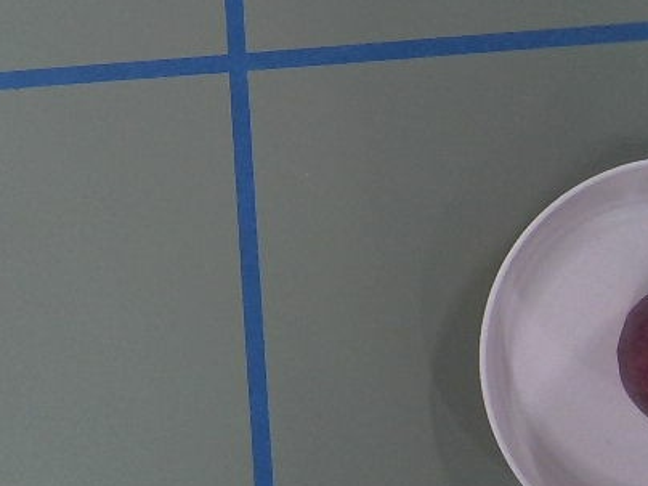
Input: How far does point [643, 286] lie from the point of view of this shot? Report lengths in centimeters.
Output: 40.8
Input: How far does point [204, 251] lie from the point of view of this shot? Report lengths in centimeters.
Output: 40.6
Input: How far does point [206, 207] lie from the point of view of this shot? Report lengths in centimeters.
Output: 40.5
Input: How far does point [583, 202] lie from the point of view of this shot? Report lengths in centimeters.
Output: 39.2
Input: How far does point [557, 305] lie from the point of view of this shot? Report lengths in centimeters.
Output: 40.6
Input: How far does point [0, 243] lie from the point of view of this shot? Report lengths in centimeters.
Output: 40.2
